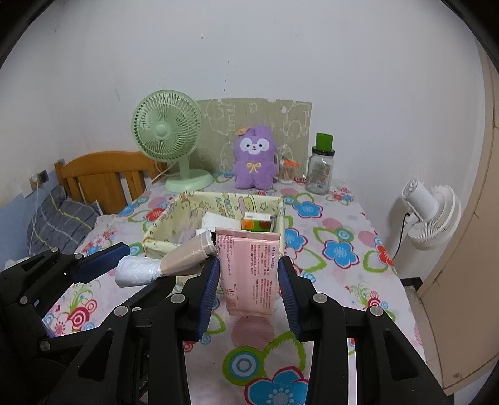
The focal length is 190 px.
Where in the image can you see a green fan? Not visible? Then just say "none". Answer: (x=168, y=131)
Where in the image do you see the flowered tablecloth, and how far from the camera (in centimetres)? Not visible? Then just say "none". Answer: (x=337, y=280), 29.5 cm
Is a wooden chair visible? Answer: yes
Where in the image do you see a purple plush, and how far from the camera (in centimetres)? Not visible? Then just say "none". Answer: (x=256, y=159), 56.9 cm
